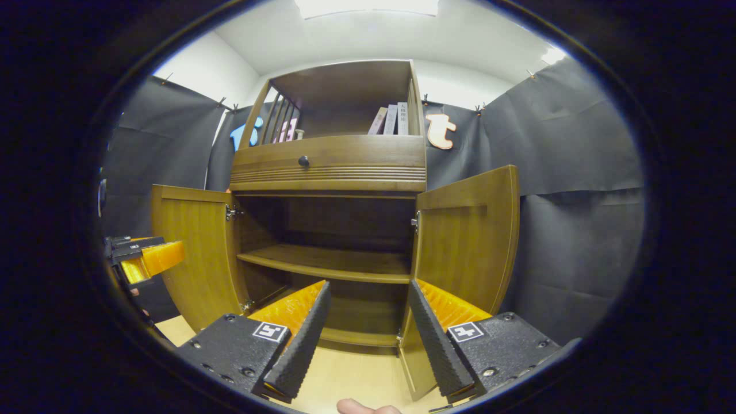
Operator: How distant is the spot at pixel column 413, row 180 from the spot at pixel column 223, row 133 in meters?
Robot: 1.375 m
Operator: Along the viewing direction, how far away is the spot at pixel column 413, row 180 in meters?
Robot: 0.387 m
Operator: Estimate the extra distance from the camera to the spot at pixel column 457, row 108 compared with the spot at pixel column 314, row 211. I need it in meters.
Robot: 0.266 m
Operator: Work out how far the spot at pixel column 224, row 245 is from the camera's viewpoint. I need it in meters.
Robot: 0.424 m
